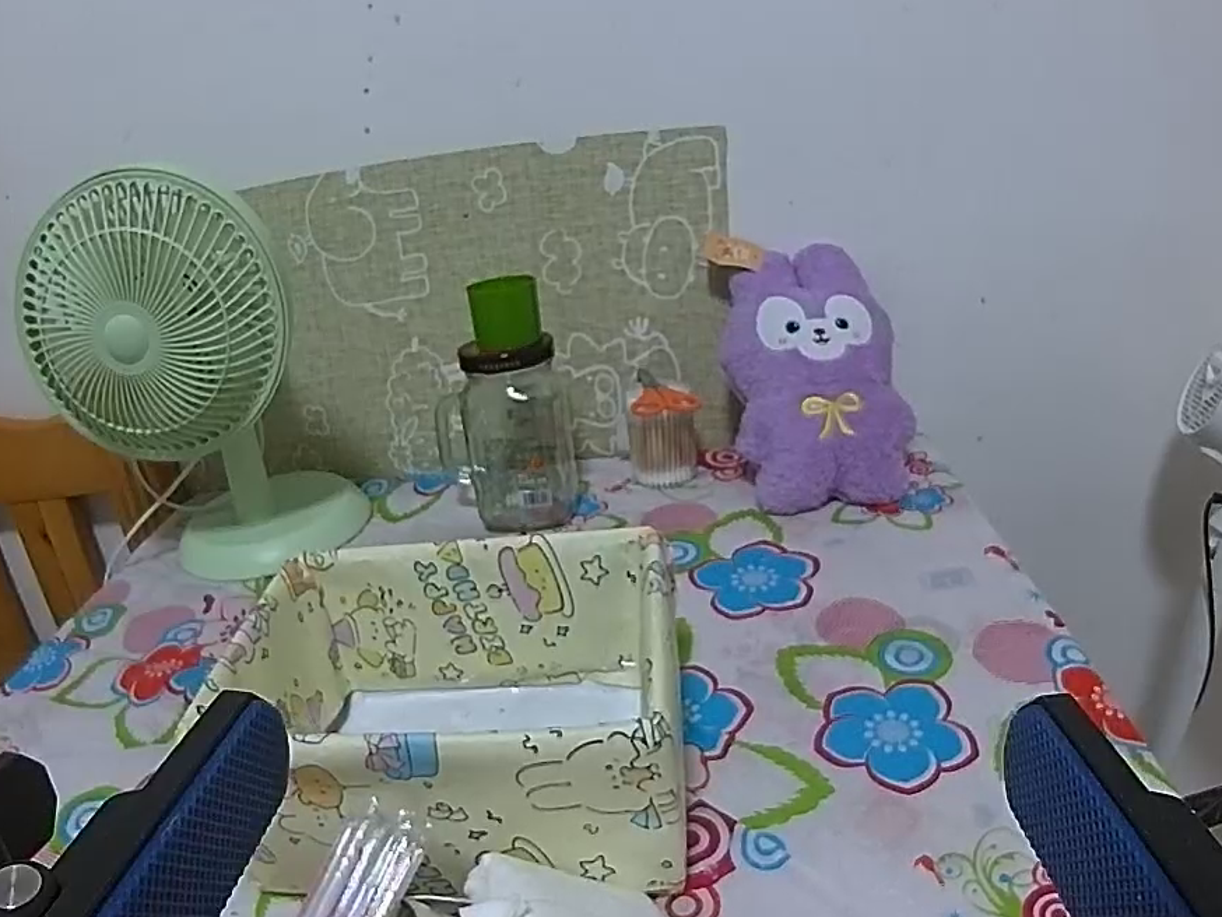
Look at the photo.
If the purple plush rabbit slid sideways at a constant speed, which way, right or left, would get it out of the photo sooner?
(a) right
(b) left
a
If the robot turned its wrist camera as little as possible so that the purple plush rabbit just slipped out of view, would it turn left or right?
(a) left
(b) right
a
